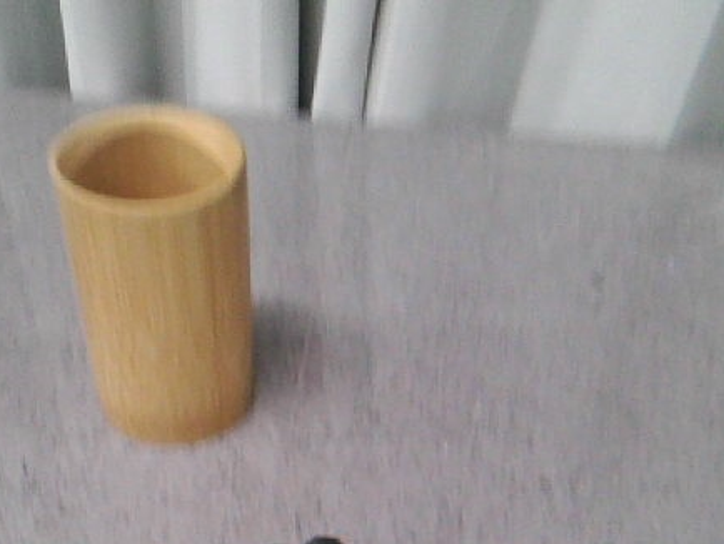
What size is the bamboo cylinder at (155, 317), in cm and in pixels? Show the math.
Actual span: about 15.2 cm
Opposite edges: (145, 107), (161, 442)
Span in pixels = sqrt((161 - 145)^2 + (442 - 107)^2) = 335 px
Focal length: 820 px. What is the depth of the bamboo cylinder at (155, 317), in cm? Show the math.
Depth = focal length * actual span / span in pixels = 820 * 15.2 / 335 = 37.2 cm
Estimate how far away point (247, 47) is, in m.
0.636
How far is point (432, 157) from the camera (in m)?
0.617
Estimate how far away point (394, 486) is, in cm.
38.0
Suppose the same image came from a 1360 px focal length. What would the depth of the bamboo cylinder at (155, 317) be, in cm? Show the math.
Depth = focal length * actual span / span in pixels = 1360 * 15.2 / 335 = 61.7 cm
